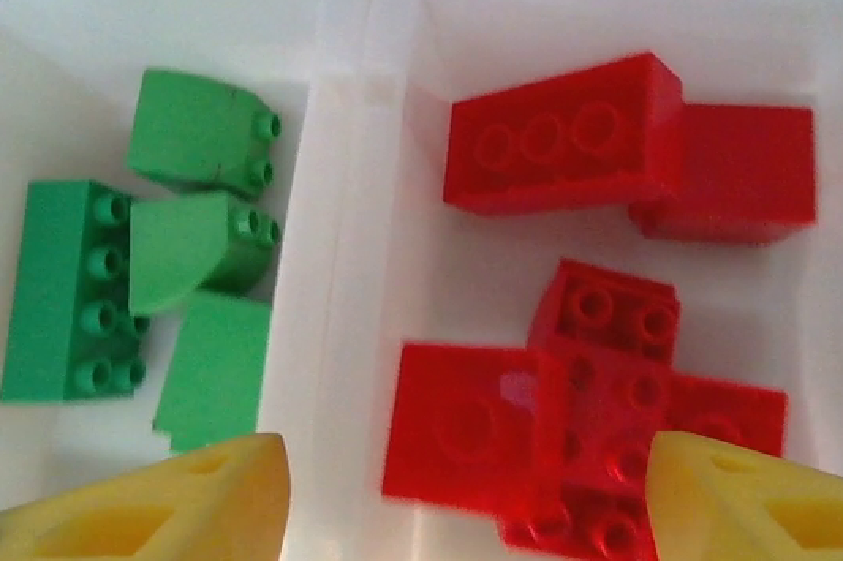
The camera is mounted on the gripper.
Input: Turned upside down by a half turn, would the image show the red lego near (x=747, y=192) in its right half?
Output: no
Input: If the green brick near (x=73, y=332) were in the middle of the frame, which direction, left or right, would the camera turn to put the red lego near (x=747, y=192) there instead?
Output: right
Input: To approach the green brick near (x=73, y=332) from its side facing away from the gripper, should you come in from the right or left, in the camera's view?
Output: left
Input: If detections are sorted by top-left-origin y in ascending order, which comes first, the red lego near (x=747, y=192) or the green brick near (x=73, y=332)?
Output: the red lego
